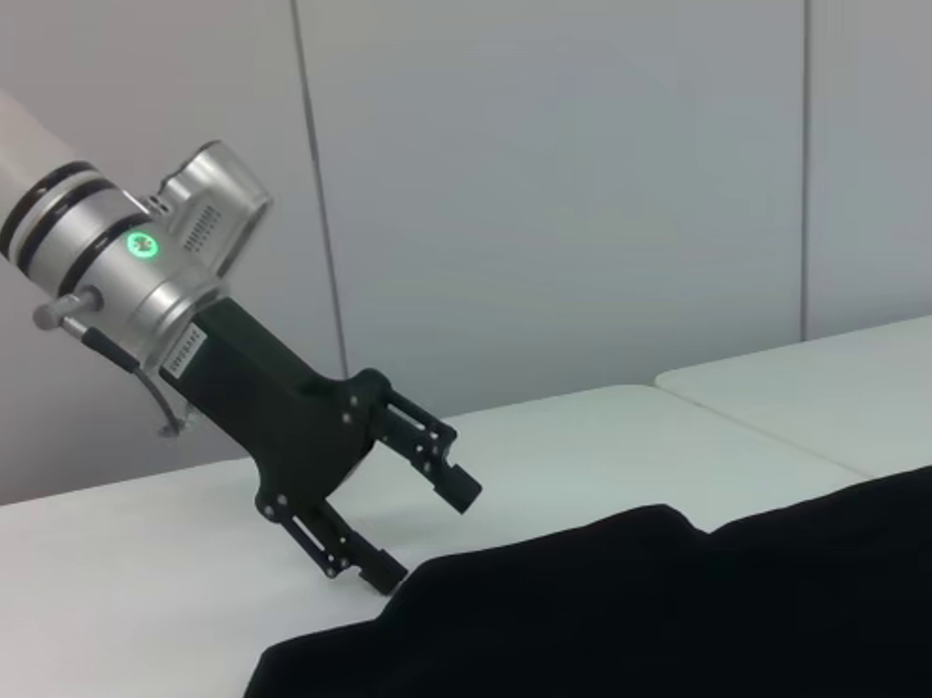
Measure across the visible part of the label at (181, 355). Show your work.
Real size ≈ 2.5 cm
Edges: (169, 374), (199, 331)
Size in pixels = √((199 - 169)² + (374 - 331)²) = 52 px
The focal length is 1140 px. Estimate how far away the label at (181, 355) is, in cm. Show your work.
Distance from the camera = focal length · real size / size in pixels = 1140 · 2.5 / 52 = 54.8 cm
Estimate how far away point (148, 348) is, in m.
0.517
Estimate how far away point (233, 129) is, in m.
0.818
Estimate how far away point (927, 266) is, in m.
1.024
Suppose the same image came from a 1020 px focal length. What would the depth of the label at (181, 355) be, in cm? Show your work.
Distance from the camera = focal length · real size / size in pixels = 1020 · 2.5 / 52 = 49.0 cm
